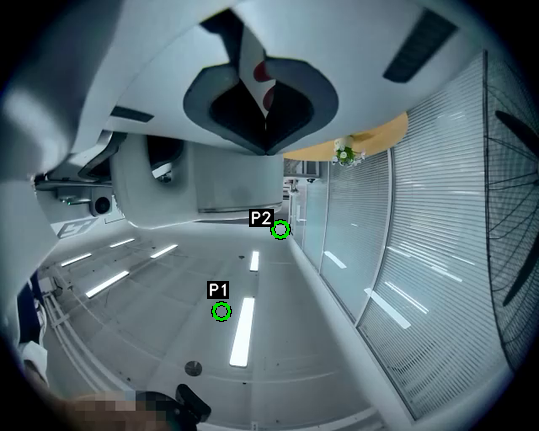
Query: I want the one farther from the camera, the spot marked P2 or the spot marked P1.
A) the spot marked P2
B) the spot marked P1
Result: A)
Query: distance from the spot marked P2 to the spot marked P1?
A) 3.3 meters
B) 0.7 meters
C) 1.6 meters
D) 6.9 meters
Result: A)
